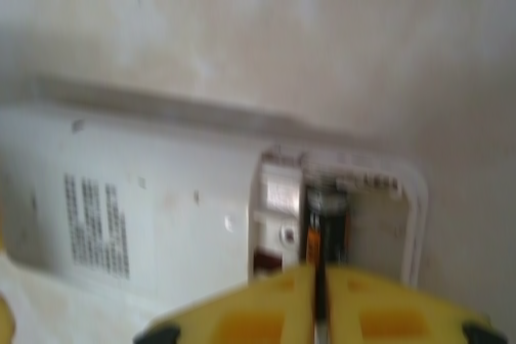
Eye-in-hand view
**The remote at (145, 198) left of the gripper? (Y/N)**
Y

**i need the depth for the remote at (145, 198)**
0.10 meters

